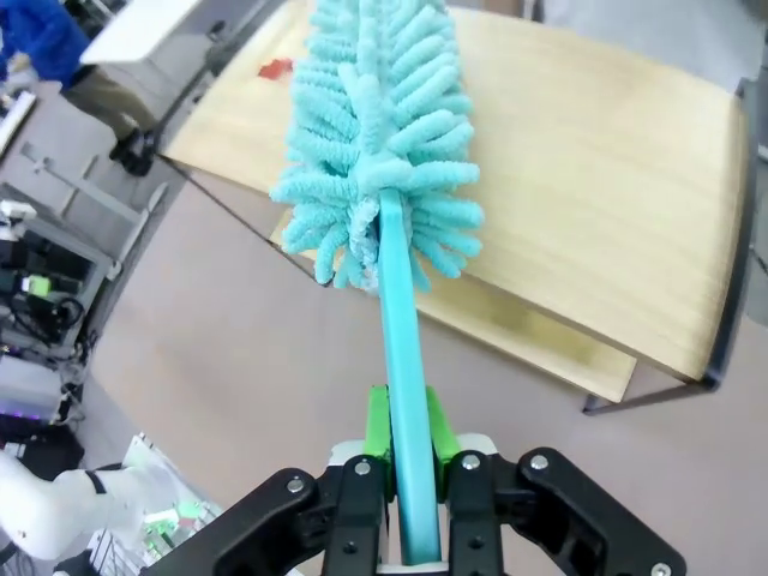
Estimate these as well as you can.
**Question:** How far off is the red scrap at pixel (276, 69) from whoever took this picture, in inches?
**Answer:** 11.6

